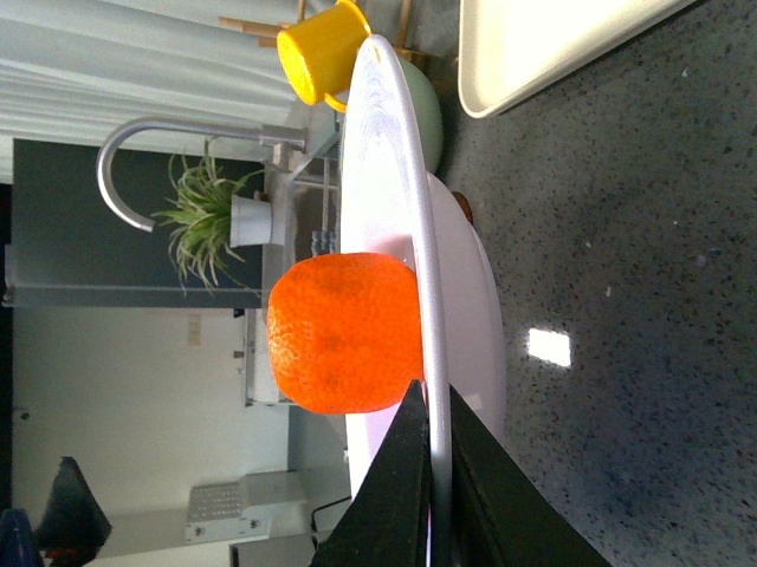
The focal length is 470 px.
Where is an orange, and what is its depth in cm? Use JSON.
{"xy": [345, 351], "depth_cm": 15.0}
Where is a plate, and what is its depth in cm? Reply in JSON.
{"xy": [468, 345], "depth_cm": 11.7}
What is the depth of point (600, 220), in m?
0.21
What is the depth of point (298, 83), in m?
0.45
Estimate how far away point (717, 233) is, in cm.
15.7
